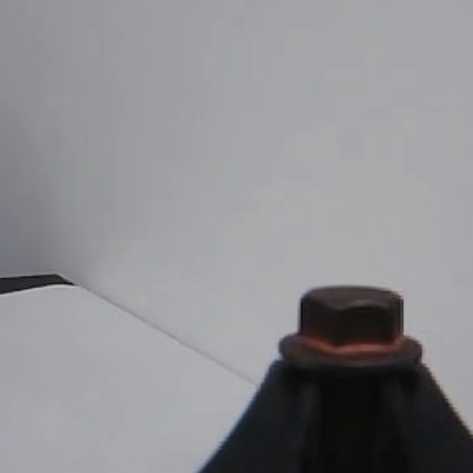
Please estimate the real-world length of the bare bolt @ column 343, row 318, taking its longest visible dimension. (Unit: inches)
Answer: 0.6 inches.
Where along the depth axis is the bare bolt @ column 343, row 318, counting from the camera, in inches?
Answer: 4.2 inches.
